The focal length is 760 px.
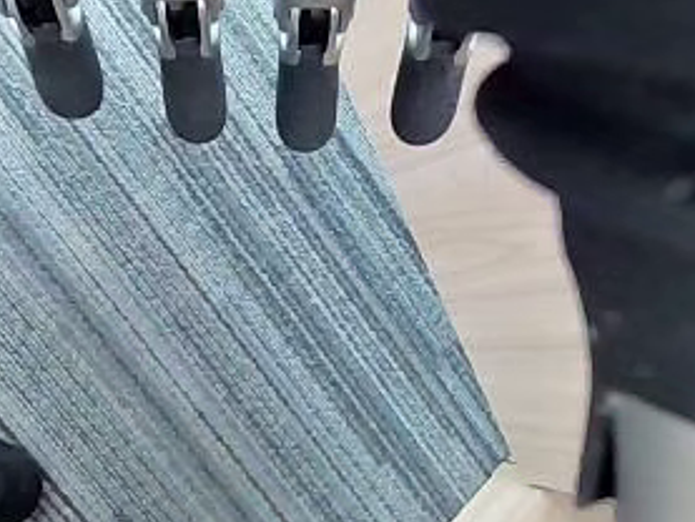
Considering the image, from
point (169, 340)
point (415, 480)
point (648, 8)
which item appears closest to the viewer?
point (648, 8)

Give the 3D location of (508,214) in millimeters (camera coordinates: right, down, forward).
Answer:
(113, -33, 554)

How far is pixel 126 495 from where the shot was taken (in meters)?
0.576

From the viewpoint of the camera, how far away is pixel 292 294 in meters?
0.657

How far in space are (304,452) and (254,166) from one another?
0.249 metres

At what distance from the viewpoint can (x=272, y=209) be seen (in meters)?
0.656

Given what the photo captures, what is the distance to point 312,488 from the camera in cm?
64.8

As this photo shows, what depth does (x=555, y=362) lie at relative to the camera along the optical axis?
1.916ft

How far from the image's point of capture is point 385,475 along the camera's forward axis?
681 millimetres

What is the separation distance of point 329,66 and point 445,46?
44mm

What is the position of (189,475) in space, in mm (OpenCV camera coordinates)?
(-127, 172, 600)

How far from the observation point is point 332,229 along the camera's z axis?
26.78 inches

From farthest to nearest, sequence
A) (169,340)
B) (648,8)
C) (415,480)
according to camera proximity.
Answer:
(415,480), (169,340), (648,8)

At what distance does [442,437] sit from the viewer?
711mm

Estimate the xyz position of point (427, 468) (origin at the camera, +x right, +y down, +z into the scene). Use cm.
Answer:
(7.2, 18.9, 70.1)

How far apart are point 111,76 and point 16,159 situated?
0.103 meters

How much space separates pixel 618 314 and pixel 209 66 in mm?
138

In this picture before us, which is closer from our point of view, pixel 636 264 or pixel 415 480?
pixel 636 264

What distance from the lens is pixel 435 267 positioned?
651 millimetres

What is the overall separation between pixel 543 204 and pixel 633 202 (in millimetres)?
481

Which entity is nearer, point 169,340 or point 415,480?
point 169,340

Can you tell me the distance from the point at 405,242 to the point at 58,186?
312mm
